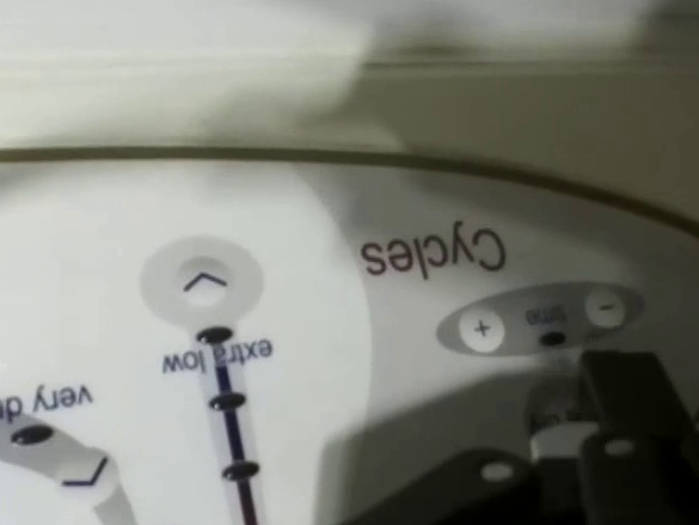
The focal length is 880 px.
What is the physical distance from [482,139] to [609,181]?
0.102 feet

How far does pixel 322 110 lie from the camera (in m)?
0.190

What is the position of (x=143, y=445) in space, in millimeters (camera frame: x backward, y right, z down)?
(-153, -34, 31)

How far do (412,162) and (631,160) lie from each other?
5.3 cm

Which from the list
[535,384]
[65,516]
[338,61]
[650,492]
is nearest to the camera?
[650,492]

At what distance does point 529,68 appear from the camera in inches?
8.16

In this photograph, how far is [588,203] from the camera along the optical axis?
19.1cm

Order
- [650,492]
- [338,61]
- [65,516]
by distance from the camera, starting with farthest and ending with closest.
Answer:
[338,61] → [65,516] → [650,492]

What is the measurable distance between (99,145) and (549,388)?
0.325 ft

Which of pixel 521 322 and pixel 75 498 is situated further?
pixel 521 322

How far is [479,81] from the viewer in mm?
202

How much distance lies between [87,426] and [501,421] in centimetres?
7.4

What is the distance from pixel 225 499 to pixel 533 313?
70 mm

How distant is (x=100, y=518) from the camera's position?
0.485 feet

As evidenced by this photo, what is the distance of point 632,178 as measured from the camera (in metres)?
0.196

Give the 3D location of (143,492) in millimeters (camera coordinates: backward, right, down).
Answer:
(-150, -34, 38)

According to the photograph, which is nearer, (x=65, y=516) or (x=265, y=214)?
(x=65, y=516)

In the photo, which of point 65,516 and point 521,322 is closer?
point 65,516

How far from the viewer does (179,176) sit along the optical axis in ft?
0.572

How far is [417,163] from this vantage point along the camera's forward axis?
187 mm

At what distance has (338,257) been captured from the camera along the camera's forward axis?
6.83 inches

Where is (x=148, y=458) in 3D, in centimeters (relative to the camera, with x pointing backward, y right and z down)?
(-15.2, -3.3, 3.3)
